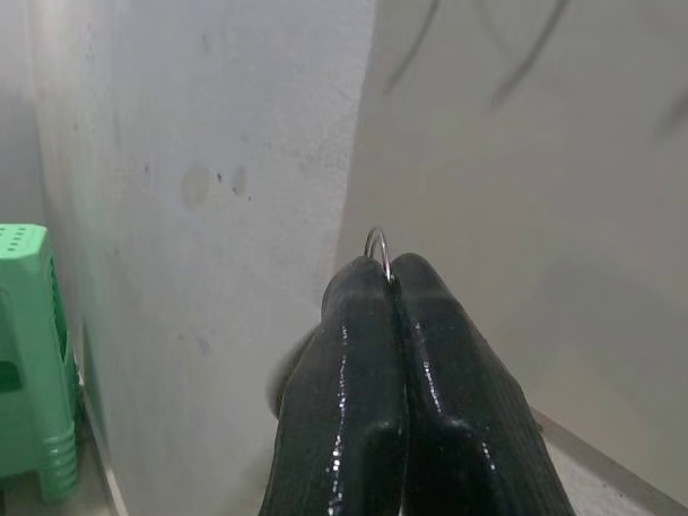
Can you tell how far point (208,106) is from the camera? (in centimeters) Roughly 42cm from the viewpoint.
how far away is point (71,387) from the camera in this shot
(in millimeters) I'd say 1048mm.
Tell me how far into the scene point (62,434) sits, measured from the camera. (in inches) Around 39in.
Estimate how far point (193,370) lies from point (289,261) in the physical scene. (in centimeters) Around 26cm.
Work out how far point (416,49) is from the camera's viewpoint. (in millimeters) The depth is 216mm.
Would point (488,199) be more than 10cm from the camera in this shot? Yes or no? yes
